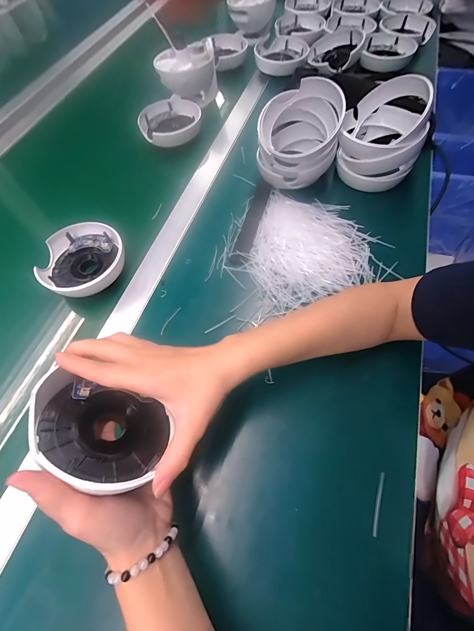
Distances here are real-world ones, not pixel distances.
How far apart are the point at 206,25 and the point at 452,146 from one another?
985mm

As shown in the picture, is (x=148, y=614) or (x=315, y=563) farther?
(x=315, y=563)

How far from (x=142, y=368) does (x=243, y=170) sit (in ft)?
1.405

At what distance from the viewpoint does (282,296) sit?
0.389 metres

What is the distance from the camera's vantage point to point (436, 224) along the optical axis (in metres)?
0.809

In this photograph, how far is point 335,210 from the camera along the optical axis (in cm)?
46.0

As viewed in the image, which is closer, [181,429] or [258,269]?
[181,429]

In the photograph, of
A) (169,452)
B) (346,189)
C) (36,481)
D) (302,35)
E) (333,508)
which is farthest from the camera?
(302,35)

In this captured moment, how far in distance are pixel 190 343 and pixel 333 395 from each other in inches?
7.11

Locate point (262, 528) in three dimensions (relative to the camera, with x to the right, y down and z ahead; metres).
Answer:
(0.024, 0.199, 0.271)

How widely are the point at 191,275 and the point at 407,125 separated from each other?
411 mm

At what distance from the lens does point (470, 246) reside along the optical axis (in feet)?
2.669

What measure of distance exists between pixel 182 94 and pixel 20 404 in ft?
2.140

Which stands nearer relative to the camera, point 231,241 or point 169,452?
point 169,452

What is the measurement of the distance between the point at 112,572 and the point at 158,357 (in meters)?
0.146

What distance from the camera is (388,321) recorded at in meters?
0.292

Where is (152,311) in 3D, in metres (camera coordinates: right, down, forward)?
(-0.113, -0.006, 0.390)

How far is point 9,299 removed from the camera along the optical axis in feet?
3.270

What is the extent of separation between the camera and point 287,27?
28.26 inches

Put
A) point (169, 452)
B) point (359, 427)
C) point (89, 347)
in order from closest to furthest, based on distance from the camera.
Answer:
point (169, 452) < point (89, 347) < point (359, 427)

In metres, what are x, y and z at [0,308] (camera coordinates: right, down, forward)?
(-0.801, -0.023, 0.977)

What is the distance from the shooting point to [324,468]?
0.295 metres

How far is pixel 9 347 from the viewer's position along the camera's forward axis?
104.8cm
